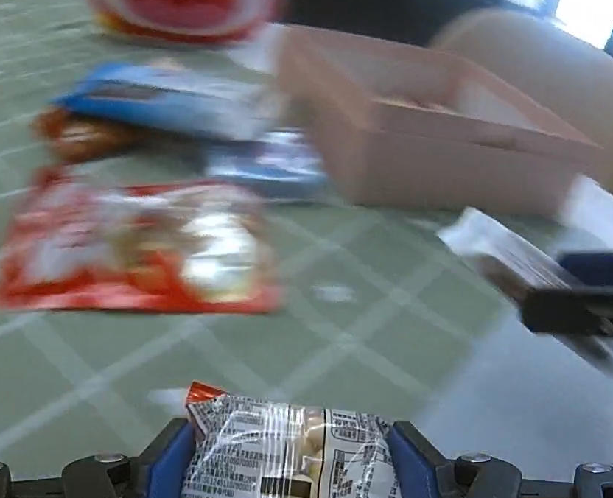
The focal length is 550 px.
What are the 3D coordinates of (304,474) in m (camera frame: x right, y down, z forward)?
(0.000, 0.053, 0.122)

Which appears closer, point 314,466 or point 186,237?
point 314,466

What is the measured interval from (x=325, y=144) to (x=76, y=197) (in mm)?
174

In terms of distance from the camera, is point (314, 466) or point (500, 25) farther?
point (500, 25)

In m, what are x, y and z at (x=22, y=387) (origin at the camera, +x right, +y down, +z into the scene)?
(-0.104, 0.049, 0.179)

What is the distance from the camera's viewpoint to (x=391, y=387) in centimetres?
22.3

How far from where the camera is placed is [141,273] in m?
0.235

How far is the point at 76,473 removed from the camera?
3.39 inches

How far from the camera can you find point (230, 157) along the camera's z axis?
326 mm

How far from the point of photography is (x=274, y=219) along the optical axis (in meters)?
0.309

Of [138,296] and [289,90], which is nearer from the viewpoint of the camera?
[138,296]

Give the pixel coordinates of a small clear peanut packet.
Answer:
(293, 488)

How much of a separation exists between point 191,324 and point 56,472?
88 millimetres

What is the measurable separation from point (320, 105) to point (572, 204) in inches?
9.37

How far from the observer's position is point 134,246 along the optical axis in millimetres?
241

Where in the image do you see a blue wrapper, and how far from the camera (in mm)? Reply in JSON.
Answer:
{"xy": [168, 97], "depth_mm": 338}

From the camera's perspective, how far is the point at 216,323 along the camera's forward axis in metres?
0.230

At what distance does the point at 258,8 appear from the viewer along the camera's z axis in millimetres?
577

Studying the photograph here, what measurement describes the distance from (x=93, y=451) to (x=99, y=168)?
20.1 centimetres
